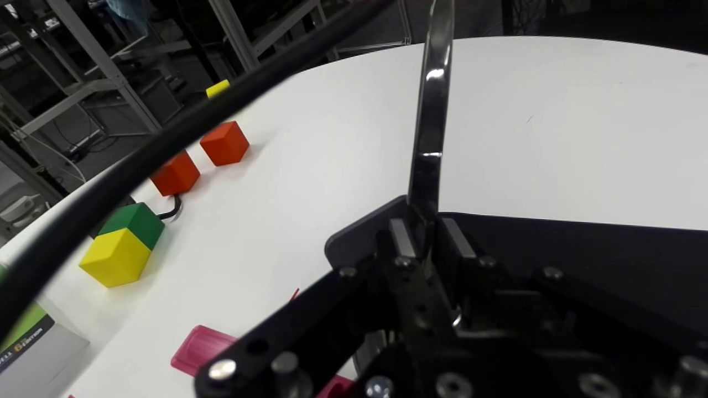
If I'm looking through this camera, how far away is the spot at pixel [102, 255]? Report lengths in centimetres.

Approximately 45.3cm

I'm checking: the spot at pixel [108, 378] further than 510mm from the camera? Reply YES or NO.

NO

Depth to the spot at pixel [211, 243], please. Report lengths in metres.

Approximately 0.481m

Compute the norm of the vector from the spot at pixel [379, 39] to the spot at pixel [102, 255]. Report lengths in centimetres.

Approximately 265.3cm

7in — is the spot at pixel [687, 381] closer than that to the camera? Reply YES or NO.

YES

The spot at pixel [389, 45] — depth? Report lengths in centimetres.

Approximately 258.7cm

